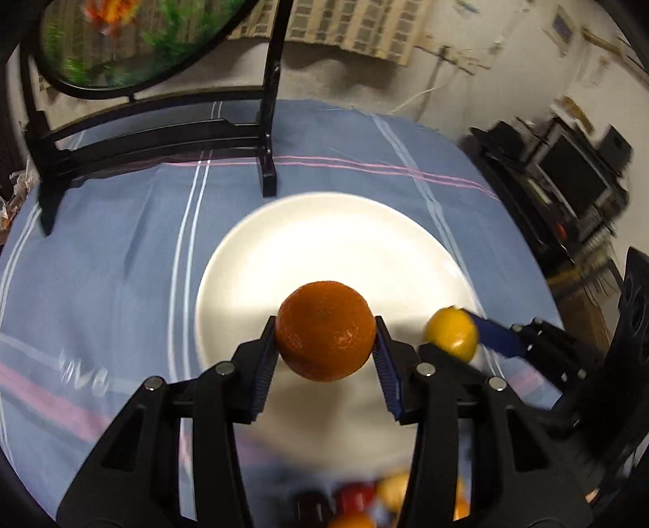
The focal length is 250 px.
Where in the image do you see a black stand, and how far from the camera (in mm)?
[162,137], 237 mm

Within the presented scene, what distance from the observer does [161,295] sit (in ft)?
0.60

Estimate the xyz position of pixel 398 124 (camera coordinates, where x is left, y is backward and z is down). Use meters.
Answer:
(-0.153, -0.444, -0.275)

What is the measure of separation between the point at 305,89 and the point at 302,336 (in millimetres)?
958

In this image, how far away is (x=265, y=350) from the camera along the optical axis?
3.58 inches

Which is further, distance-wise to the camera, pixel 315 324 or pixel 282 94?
pixel 282 94

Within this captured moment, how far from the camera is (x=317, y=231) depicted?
0.814 ft

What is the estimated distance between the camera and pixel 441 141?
463 mm

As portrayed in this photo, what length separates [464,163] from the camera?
1.423 feet

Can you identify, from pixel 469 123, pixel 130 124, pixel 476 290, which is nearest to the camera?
pixel 476 290

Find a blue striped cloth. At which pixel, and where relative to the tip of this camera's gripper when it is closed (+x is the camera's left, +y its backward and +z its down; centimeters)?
(121, 252), offset (20.2, -5.8, -4.0)

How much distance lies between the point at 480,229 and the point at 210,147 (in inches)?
15.56

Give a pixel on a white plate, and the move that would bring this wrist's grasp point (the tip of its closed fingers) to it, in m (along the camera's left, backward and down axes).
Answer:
(324, 240), offset (-0.001, -0.116, -0.052)

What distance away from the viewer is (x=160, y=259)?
202mm

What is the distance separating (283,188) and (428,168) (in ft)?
0.80

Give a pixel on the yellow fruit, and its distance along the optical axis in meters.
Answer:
(450,333), 0.125 meters

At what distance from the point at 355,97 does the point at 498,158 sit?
653 mm

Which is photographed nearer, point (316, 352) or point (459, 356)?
point (316, 352)

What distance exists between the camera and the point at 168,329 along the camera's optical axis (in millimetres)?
171

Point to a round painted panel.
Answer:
(121,36)

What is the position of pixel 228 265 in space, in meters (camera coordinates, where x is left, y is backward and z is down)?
(0.078, -0.193, 0.006)

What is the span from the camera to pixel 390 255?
0.841 ft
